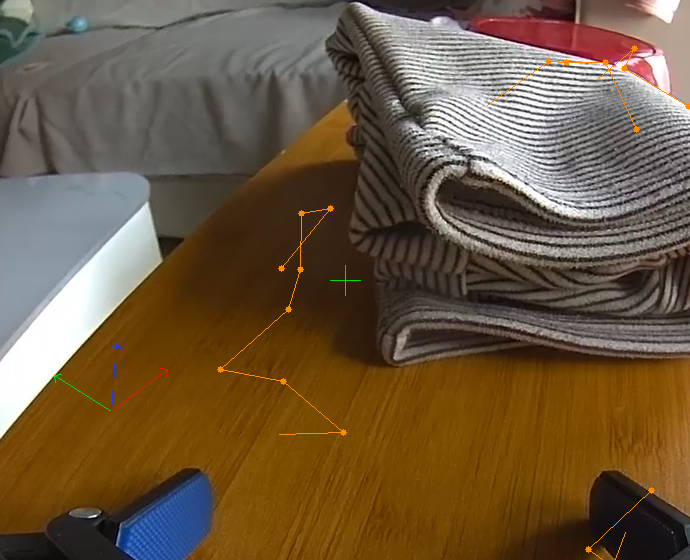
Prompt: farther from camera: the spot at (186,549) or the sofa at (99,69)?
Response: I think the sofa at (99,69).

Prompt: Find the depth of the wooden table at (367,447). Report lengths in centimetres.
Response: I'd say 16.8 cm.

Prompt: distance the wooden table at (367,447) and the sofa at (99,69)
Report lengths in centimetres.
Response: Around 117.4 cm.

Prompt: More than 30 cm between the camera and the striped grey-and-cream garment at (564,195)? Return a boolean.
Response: false

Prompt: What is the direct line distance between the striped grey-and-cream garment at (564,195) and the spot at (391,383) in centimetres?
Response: 8.1 cm or so.

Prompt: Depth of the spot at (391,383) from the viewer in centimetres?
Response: About 19.0 cm.

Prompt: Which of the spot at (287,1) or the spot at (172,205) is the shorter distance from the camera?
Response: The spot at (172,205) is closer to the camera.

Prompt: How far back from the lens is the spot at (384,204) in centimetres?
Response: Looks like 18.4 cm.

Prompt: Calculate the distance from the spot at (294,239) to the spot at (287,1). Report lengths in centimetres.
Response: The distance is about 135.8 cm.

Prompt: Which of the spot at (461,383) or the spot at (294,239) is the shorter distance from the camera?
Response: That would be the spot at (461,383).

